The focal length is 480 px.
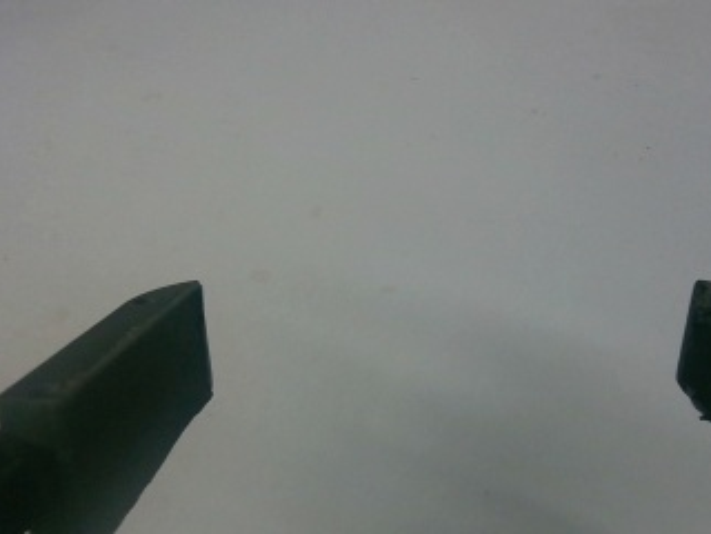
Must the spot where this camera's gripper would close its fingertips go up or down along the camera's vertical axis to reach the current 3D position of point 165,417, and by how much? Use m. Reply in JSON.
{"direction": "down", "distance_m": 0.018}

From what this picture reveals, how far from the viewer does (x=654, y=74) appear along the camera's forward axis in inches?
10.38

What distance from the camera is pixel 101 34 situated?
1.215 feet

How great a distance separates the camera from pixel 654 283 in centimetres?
18.8

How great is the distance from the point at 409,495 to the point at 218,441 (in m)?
0.071

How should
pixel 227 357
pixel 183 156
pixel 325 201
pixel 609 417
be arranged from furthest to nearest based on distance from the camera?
pixel 183 156 > pixel 325 201 > pixel 227 357 > pixel 609 417

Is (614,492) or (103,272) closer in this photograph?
(614,492)

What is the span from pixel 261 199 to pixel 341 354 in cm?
9.8

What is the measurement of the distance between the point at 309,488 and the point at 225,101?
230 millimetres

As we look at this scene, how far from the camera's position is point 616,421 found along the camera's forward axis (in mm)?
160

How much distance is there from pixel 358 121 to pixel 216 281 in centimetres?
12.1

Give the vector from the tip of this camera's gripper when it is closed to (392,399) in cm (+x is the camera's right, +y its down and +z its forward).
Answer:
(-0.5, 4.2, 6.6)

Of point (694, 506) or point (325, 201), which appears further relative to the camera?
point (325, 201)

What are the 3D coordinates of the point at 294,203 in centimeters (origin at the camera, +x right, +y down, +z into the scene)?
(-3.0, -3.1, 24.2)

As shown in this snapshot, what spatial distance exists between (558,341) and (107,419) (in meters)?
0.159

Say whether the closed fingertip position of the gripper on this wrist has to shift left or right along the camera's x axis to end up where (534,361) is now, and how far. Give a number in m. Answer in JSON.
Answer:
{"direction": "right", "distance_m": 0.049}

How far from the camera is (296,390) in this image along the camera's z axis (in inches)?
7.28

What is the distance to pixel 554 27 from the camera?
0.302 meters

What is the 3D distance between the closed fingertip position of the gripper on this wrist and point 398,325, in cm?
8.5

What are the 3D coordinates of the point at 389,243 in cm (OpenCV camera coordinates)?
(1.6, -1.1, 22.0)

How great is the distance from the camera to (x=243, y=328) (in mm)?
205

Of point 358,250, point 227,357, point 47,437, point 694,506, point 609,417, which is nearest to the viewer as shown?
point 47,437

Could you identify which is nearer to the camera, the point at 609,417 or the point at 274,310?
the point at 609,417

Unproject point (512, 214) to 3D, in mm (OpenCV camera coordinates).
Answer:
(73, -24, 219)

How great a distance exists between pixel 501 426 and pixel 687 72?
239 mm

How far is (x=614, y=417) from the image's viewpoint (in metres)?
0.161

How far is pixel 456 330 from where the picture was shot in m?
0.190
